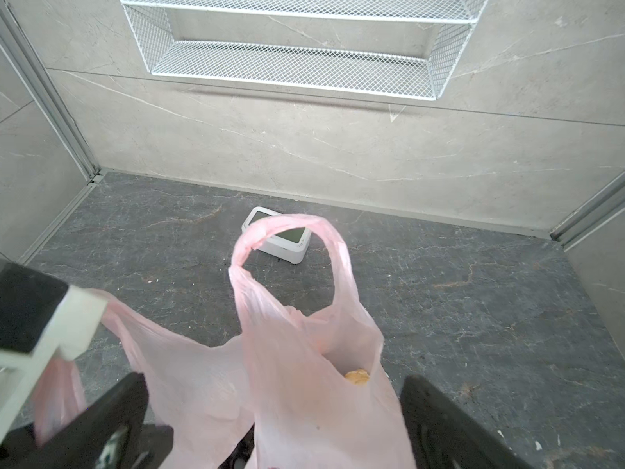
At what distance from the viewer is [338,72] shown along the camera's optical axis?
399 millimetres

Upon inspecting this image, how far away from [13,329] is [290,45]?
0.49 meters

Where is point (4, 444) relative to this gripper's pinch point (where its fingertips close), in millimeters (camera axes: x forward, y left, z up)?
(14, 134, -45)

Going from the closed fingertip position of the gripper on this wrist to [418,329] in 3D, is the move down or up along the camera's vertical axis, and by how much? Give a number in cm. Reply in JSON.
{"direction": "down", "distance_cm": 10.7}

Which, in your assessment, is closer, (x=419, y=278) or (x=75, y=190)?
(x=419, y=278)

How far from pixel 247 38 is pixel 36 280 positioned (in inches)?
18.66

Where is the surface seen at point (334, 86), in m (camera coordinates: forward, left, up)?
(0.381, -0.028, 0.196)

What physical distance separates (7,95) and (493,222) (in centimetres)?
109.7

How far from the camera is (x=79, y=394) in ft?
0.41

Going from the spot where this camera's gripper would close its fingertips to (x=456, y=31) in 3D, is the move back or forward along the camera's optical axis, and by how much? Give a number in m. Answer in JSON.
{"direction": "forward", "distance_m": 0.265}

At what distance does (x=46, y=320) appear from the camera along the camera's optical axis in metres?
0.10

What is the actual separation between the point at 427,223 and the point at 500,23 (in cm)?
34.9

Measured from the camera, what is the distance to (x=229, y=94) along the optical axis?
1.685 ft

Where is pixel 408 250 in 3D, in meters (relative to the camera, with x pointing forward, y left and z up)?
(0.599, -0.199, -0.032)

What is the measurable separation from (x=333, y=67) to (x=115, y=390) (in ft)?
1.47

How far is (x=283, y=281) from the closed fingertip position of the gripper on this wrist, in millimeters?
425

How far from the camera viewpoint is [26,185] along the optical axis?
1.668 ft

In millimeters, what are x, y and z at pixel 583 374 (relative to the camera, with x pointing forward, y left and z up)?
(492, -429, -211)

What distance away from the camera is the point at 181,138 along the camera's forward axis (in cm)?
59.0

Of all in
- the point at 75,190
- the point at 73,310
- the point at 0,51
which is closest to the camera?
the point at 73,310

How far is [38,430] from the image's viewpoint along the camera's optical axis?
116 millimetres

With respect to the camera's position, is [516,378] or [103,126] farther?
[103,126]

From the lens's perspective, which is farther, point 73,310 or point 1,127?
point 1,127

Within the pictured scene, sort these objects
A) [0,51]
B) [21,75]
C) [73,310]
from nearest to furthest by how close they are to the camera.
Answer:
[73,310]
[0,51]
[21,75]

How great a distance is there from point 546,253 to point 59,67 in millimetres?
1107

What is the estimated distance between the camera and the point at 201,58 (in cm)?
39.9

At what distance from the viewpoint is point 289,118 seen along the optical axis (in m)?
0.54
